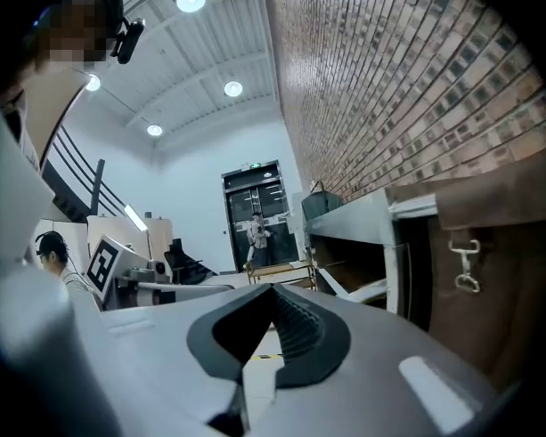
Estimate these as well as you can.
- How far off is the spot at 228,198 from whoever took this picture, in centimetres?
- ~427.6 centimetres
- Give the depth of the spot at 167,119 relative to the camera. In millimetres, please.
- ~3610 millimetres
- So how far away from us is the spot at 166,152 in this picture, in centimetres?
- ~445.2 centimetres
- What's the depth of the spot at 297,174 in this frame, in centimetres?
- ~395.3 centimetres
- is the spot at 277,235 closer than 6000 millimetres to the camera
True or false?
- True
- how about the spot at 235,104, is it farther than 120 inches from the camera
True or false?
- True
